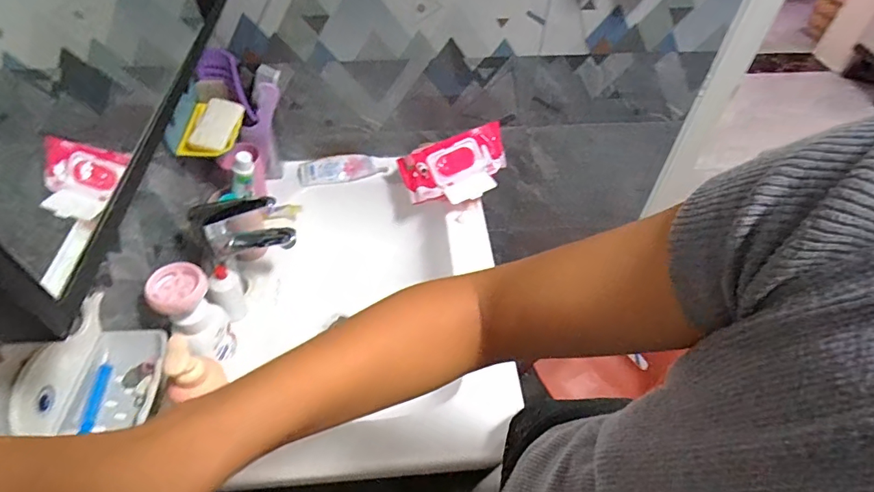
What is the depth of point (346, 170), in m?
0.905
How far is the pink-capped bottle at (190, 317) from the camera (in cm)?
62.1
